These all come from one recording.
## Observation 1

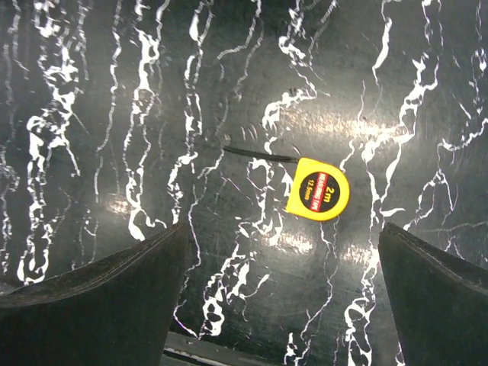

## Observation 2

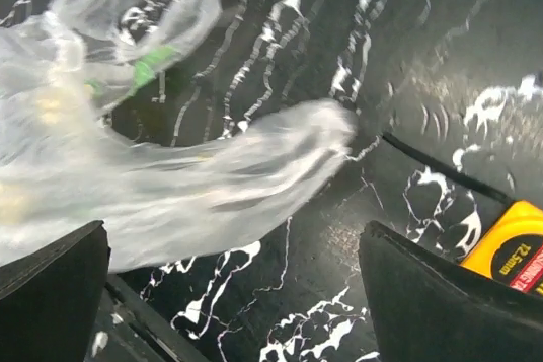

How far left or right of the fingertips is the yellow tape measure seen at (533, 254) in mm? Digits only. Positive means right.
159
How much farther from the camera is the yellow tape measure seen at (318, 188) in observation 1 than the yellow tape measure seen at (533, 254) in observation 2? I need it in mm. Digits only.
90
